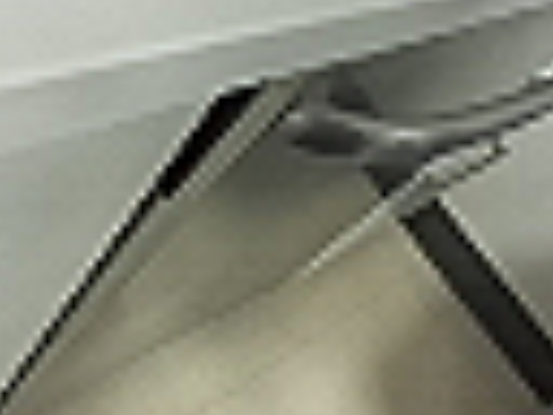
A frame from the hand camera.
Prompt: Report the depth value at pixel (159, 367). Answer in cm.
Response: approximately 123.0 cm

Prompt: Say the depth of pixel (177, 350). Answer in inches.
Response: approximately 49.8 in

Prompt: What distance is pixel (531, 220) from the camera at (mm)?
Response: approximately 1568 mm

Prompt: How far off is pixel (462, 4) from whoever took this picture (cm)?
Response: approximately 44.8 cm

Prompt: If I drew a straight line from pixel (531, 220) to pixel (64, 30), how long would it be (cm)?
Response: approximately 143.6 cm

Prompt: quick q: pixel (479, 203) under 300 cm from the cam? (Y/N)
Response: Y

